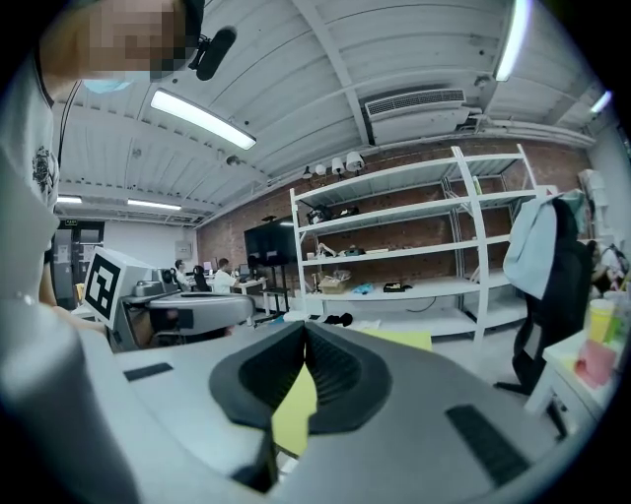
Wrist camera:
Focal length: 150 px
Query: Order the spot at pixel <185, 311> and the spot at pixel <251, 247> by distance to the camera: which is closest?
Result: the spot at pixel <185, 311>
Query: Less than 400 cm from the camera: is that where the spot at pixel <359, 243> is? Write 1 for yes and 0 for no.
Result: 1
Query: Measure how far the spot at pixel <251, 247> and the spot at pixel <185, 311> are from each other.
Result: about 256 cm
